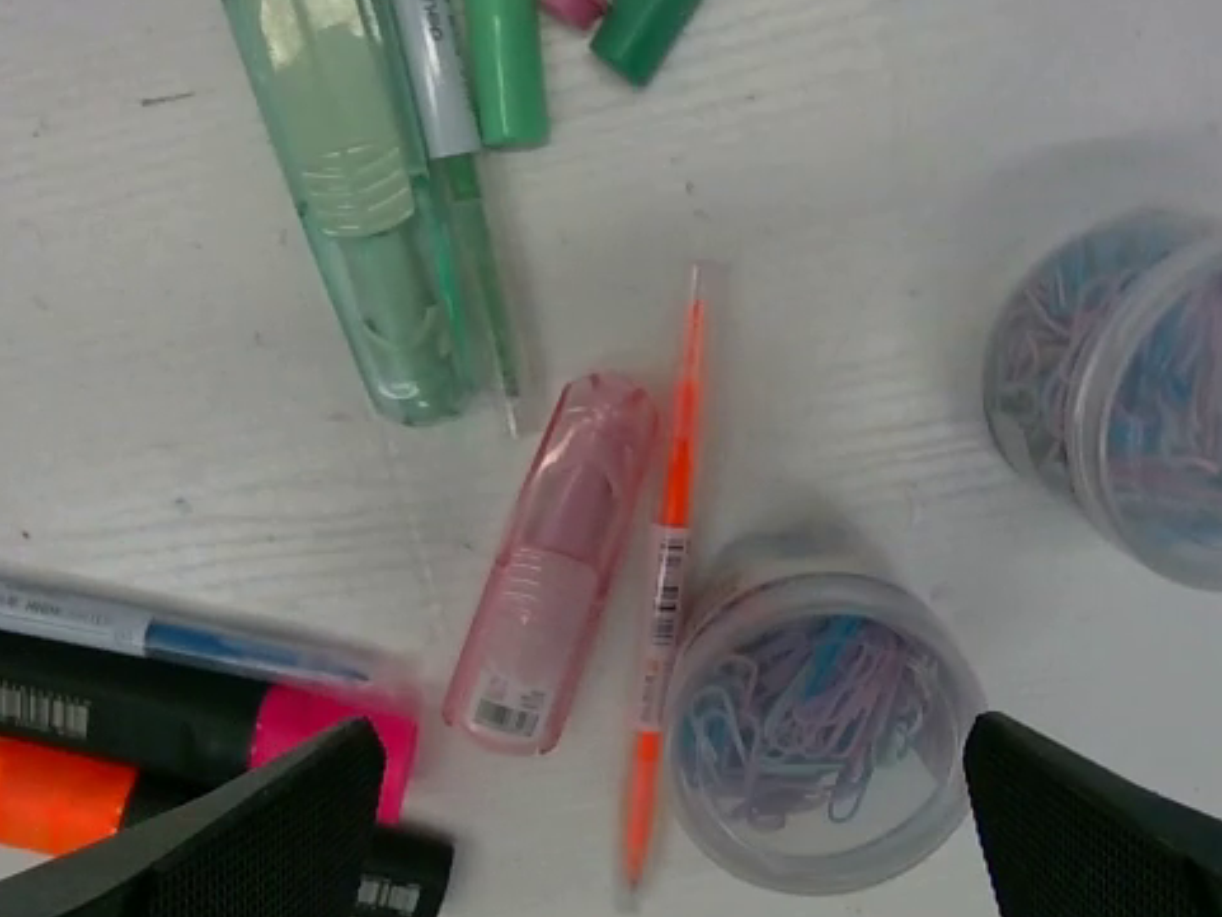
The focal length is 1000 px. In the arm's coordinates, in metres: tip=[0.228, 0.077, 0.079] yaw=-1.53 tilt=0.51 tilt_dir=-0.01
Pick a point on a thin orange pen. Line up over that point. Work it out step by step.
Thin orange pen: pixel (674, 488)
Going straight down, the gripper lands at: (669, 573)
Offset right in the image ≈ 0.002 m
Offset up in the image ≈ 0.018 m
Image right, in the arm's axes = (cos(yaw), sin(yaw)) = (cos(-1.53), sin(-1.53)) = (0.041, -0.999)
Image up, in the arm's axes = (-sin(yaw), cos(yaw)) = (0.999, 0.041)
Move = offset right · image right + offset up · image up = 0.002 · (0.041, -0.999) + 0.018 · (0.999, 0.041) = (0.018, -0.001) m
Goal = tip + move = (0.228, 0.077) + (0.018, -0.001) = (0.246, 0.076) m
Length of the move = √(0.018² + (-0.001)²) = 0.018 m
Lined up before moving (within 0.02 m)? 0.018 < 0.02, so yes
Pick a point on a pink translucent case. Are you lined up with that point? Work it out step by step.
Pink translucent case: pixel (550, 560)
Going straight down, the gripper lands at: (669, 573)
Offset right in the image ≈ -0.024 m
Offset up in the image ≈ 0.004 m
Image right, in the arm's axes = (cos(yaw), sin(yaw)) = (cos(-1.53), sin(-1.53)) = (0.041, -0.999)
Image up, in the arm's axes = (-sin(yaw), cos(yaw)) = (0.999, 0.041)
Move = offset right · image right + offset up · image up = -0.024 · (0.041, -0.999) + 0.004 · (0.999, 0.041) = (0.003, 0.024) m
Goal = tip + move = (0.228, 0.077) + (0.003, 0.024) = (0.231, 0.101) m
Length of the move = √(0.003² + 0.024²) = 0.024 m
Lined up (within 0.02 m)? 0.024 ≥ 0.02, so no
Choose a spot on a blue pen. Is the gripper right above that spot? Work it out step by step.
Blue pen: pixel (82, 613)
Going straight down, the gripper lands at: (669, 573)
Offset right in the image ≈ -0.123 m
Offset up in the image ≈ -0.008 m
Image right, in the arm's axes = (cos(yaw), sin(yaw)) = (cos(-1.53), sin(-1.53)) = (0.041, -0.999)
Image up, in the arm's axes = (-sin(yaw), cos(yaw)) = (0.999, 0.041)
Move = offset right · image right + offset up · image up = -0.123 · (0.041, -0.999) + (-0.008) · (0.999, 0.041) = (-0.013, 0.123) m
Goal = tip + move = (0.228, 0.077) + (-0.013, 0.123) = (0.215, 0.200) m
Length of the move = √((-0.013)² + 0.123²) = 0.124 m
Lined up (within 0.02 m)? 0.124 ≥ 0.02, so no
